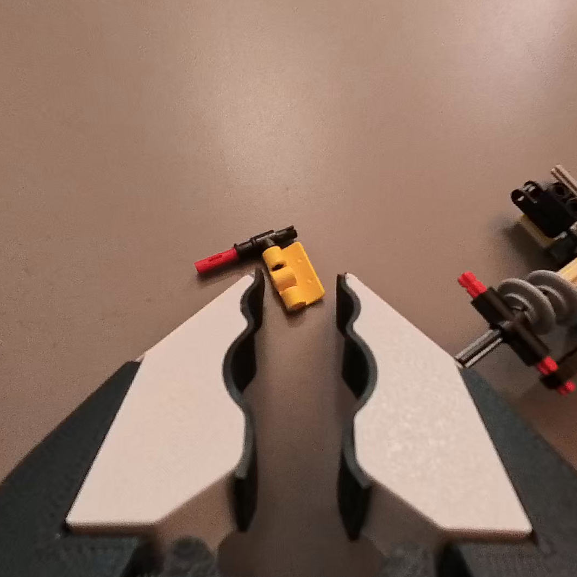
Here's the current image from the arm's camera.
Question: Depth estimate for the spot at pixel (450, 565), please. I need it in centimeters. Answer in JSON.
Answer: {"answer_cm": 6.1}

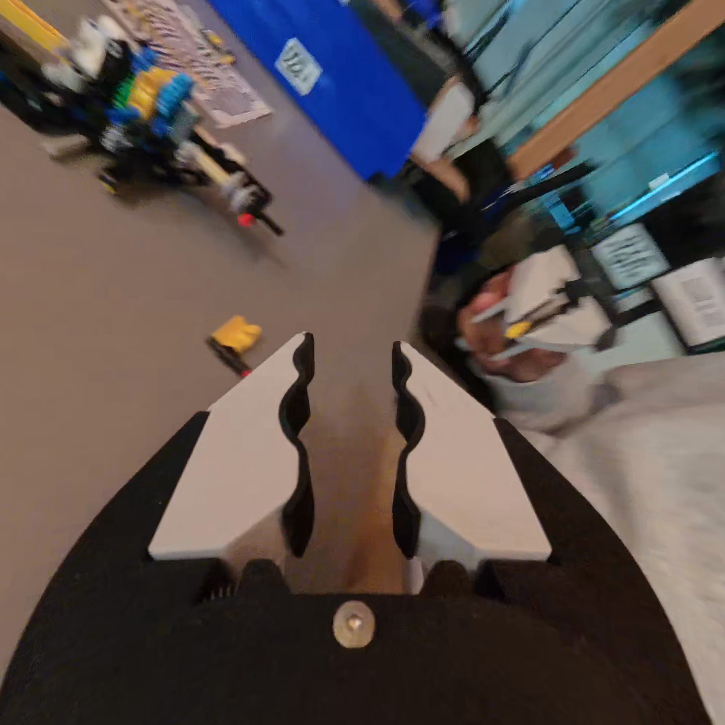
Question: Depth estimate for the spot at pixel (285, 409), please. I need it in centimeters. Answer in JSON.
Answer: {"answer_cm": 9.6}

